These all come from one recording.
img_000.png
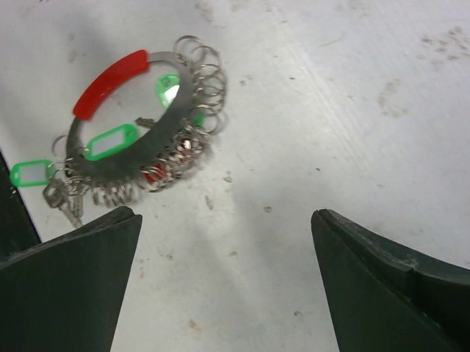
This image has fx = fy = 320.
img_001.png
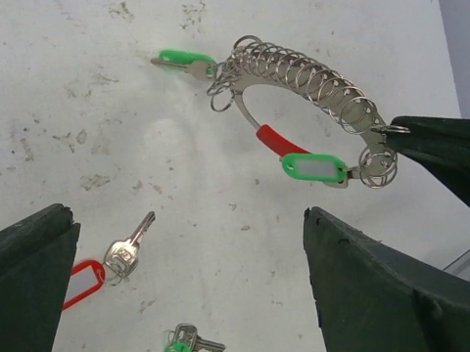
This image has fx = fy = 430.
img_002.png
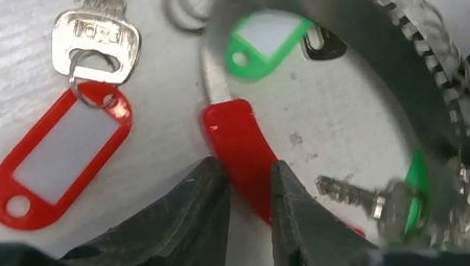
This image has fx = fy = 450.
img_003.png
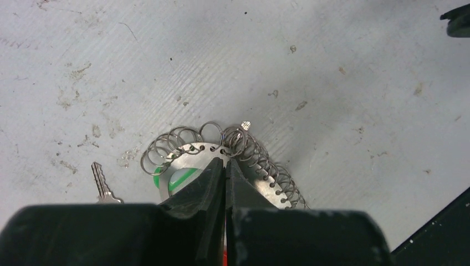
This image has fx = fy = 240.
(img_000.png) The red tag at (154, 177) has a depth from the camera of 0.247 m.
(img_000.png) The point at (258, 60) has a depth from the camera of 0.232 m.
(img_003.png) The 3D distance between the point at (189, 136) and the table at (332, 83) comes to 0.123 m.
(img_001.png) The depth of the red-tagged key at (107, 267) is 0.294 m.
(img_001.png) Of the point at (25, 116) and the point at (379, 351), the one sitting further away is the point at (25, 116).
